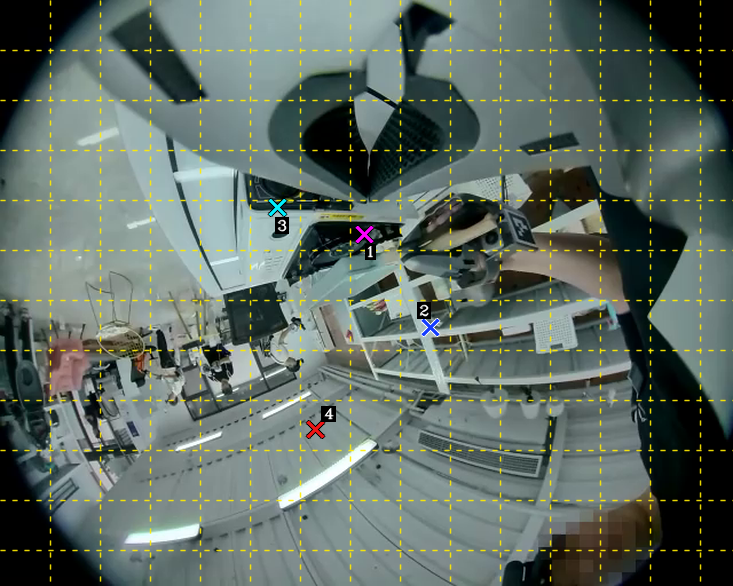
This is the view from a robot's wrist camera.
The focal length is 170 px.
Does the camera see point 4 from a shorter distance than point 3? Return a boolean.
false
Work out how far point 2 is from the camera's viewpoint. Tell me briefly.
About 1334 mm from the camera.
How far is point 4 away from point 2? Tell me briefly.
It's about 3047 mm.
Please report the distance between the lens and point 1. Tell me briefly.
The camera is 343 mm from point 1.
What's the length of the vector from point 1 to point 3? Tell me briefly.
The distance is about 202 mm.
